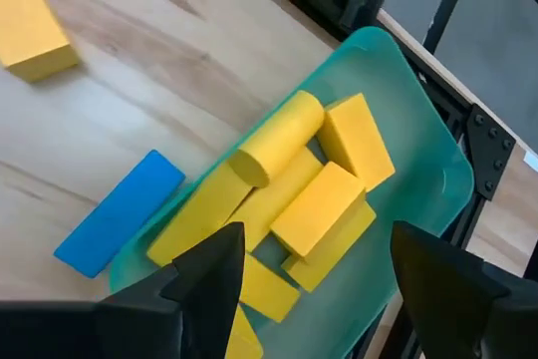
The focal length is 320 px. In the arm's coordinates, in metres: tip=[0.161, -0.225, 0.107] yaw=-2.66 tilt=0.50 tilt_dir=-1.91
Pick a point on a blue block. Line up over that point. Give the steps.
Blue block: pixel (119, 212)
Spot straight below the gripper: (243, 206)
Gap right in the image: about -0.069 m
Gap up in the image: about -0.002 m
Image right, in the arm's axes = (cos(yaw), sin(yaw)) = (cos(-2.66), sin(-2.66)) = (-0.886, -0.463)
Image up, in the arm's axes = (-sin(yaw), cos(yaw)) = (0.463, -0.886)
Move = gap right * image right + gap up * image up = -0.069 * (-0.886, -0.463) + (-0.002) * (0.463, -0.886) = (0.060, 0.034) m
Target = tip + move = (0.161, -0.225) + (0.060, 0.034) = (0.221, -0.191) m
Distance to move = sqrt(0.060^2 + 0.034^2) = 0.069 m
Already lined up (within 0.02 m)? 0.069 >= 0.02, so no
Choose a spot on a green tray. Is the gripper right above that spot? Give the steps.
Green tray: pixel (430, 150)
Spot straight below the gripper: (243, 206)
Gap right in the image: about 0.123 m
Gap up in the image: about 0.037 m
Image right, in the arm's axes = (cos(yaw), sin(yaw)) = (cos(-2.66), sin(-2.66)) = (-0.886, -0.463)
Image up, in the arm's axes = (-sin(yaw), cos(yaw)) = (0.463, -0.886)
Move = gap right * image right + gap up * image up = 0.123 * (-0.886, -0.463) + 0.037 * (0.463, -0.886) = (-0.092, -0.090) m
Target = tip + move = (0.161, -0.225) + (-0.092, -0.090) = (0.069, -0.315) m
Distance to move = sqrt((-0.092)^2 + (-0.090)^2) = 0.129 m
Lined up (within 0.02 m)? 0.129 >= 0.02, so no
